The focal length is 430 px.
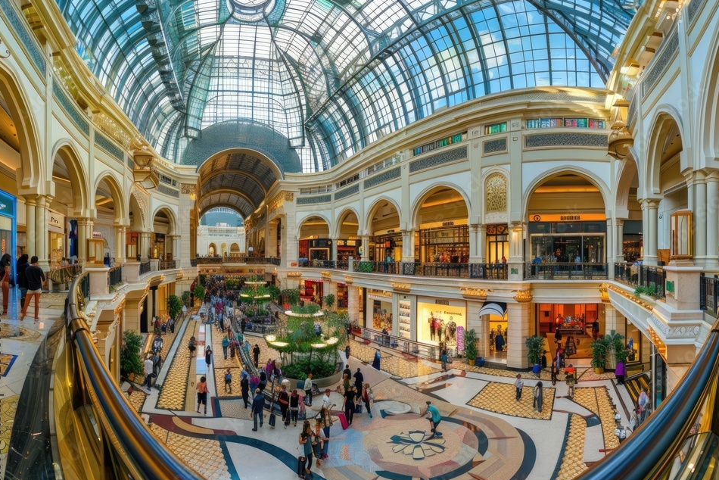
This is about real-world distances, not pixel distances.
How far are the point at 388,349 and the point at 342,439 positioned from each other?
10356mm

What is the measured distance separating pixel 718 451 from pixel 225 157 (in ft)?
133

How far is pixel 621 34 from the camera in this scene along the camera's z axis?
1479cm

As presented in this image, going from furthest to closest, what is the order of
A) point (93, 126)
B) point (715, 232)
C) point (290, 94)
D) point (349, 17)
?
point (290, 94)
point (349, 17)
point (93, 126)
point (715, 232)

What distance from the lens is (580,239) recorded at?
1995 centimetres

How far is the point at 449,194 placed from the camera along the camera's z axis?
2359cm

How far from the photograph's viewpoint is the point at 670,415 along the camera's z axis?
1345 millimetres

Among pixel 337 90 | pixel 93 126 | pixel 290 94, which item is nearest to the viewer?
pixel 93 126

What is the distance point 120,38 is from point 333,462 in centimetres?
1857

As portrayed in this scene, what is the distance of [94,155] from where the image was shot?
15024 millimetres

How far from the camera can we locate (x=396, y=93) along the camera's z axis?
964 inches

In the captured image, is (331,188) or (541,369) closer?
(541,369)

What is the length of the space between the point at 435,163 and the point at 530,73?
5.46 meters

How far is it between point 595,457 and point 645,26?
33.6 feet

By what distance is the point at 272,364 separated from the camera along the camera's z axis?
1516 cm

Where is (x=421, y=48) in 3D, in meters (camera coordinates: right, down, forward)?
(3.14, -9.75, 21.74)

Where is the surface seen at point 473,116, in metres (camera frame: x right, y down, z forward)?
(4.87, -5.29, 18.24)

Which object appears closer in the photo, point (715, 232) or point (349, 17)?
point (715, 232)

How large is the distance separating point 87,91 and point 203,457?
12.2m

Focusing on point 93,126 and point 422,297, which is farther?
point 422,297

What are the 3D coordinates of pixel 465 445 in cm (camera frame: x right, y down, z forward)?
(252, 487, 1011)

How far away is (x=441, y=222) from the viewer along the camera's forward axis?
2410cm

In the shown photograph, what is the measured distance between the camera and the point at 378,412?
1248 cm
